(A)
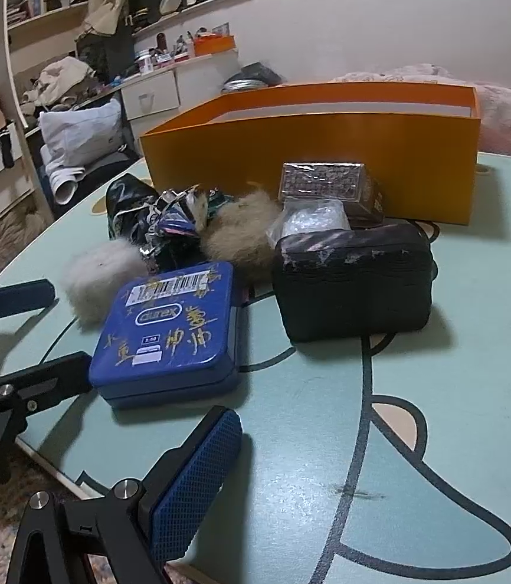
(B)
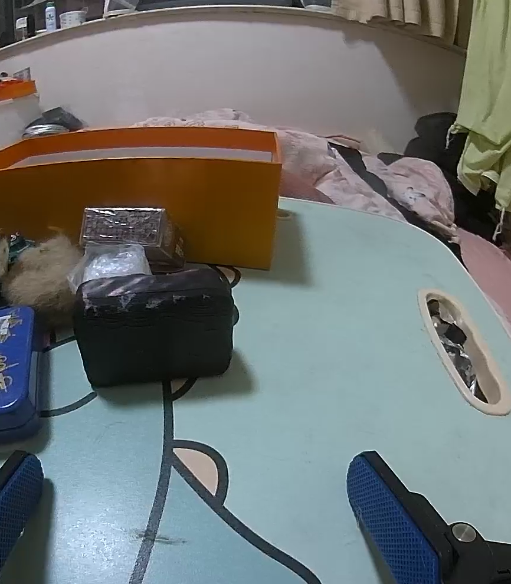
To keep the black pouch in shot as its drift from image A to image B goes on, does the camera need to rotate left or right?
left
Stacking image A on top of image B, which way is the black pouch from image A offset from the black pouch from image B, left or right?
right
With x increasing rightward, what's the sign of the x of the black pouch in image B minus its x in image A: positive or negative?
negative
